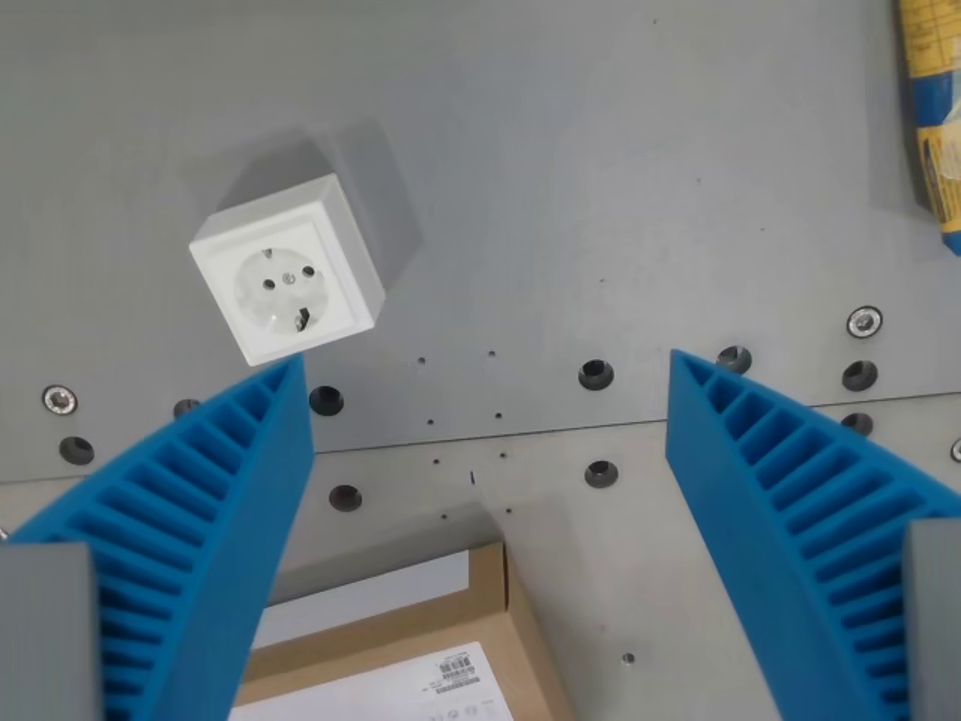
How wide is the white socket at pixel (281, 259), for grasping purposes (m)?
Roughly 0.071 meters.
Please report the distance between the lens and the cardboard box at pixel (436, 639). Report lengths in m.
Roughly 0.458 meters.
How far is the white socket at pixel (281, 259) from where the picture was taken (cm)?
Roughly 39.7 centimeters.
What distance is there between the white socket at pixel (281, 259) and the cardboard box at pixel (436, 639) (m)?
Roughly 0.204 meters.
